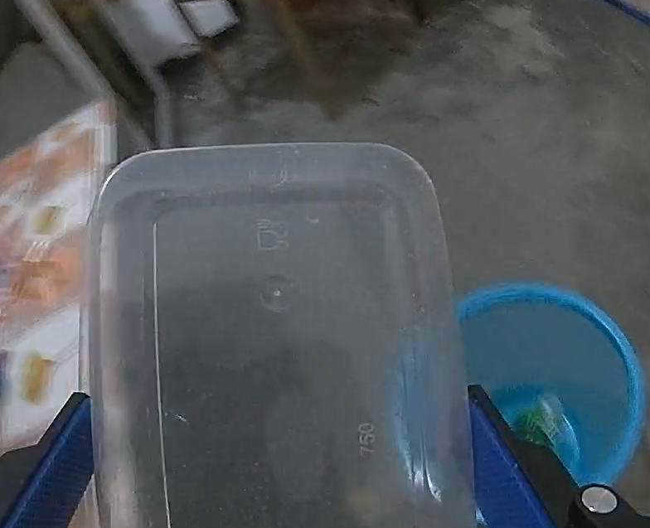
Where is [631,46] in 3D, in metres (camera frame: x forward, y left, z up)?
(0.992, -0.754, 0.517)

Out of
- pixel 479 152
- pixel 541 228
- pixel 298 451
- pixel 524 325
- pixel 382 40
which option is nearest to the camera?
pixel 298 451

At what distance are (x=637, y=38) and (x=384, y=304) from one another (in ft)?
4.262

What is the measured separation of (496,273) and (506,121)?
38.1 centimetres

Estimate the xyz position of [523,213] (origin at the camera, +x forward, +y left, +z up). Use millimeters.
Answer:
(847, -350, 88)

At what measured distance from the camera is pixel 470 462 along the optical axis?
0.353ft

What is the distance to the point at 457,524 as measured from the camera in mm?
104

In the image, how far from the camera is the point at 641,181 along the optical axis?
786 mm

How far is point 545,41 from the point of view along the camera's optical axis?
1112 mm

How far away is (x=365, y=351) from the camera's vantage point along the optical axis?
115mm

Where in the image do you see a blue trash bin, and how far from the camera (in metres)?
[568, 365], 0.526 metres

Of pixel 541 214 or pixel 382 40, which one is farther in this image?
pixel 382 40

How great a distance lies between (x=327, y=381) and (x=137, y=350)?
0.043 metres

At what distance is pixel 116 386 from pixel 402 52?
134.1 centimetres

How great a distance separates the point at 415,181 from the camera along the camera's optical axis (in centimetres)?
12.9

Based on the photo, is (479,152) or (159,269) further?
(479,152)

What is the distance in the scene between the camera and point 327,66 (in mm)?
1376

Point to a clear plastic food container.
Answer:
(279,432)

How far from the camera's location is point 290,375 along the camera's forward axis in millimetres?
111
